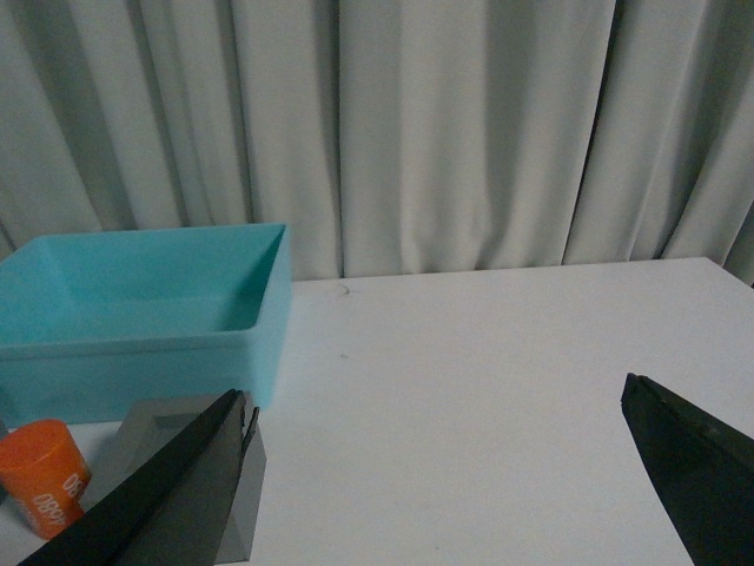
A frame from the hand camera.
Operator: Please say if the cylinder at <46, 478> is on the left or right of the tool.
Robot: Left.
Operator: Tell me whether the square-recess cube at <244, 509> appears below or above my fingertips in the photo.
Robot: Below.
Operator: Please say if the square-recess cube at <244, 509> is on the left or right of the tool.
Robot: Left.
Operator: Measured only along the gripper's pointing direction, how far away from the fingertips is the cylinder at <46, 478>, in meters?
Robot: 0.137 m.
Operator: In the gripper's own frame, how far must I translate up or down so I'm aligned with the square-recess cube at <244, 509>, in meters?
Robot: 0.237 m down.
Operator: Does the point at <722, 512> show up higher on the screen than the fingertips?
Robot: No.
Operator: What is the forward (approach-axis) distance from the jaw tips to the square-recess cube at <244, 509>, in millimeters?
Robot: 135 mm.
